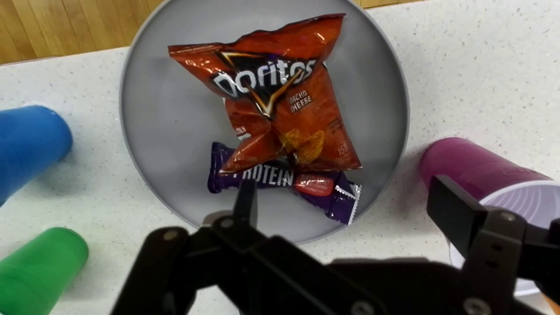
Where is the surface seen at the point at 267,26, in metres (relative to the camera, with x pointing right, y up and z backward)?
(-0.013, 0.109, -0.271)

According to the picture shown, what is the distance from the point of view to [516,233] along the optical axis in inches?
4.00

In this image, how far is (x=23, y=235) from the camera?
38.5 cm

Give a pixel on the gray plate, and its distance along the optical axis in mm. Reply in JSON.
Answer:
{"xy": [166, 131], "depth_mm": 315}

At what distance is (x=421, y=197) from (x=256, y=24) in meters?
0.235

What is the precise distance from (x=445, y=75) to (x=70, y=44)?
1285 millimetres

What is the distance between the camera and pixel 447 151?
0.280 m

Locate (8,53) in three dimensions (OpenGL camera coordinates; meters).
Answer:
(-1.000, 0.367, -1.164)

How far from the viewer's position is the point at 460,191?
0.140m

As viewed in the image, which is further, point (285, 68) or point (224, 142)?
point (224, 142)

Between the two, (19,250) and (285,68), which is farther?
(19,250)

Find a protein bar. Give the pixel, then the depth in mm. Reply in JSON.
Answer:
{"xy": [280, 178], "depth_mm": 295}

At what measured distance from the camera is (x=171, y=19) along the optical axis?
26.5 centimetres

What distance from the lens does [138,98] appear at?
29.7 cm

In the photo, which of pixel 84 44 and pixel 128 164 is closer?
pixel 128 164

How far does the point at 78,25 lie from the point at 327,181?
1.205 m

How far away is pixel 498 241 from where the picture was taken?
0.303 feet

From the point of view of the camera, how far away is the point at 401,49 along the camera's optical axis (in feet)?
0.905

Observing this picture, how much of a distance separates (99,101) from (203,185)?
0.130 m
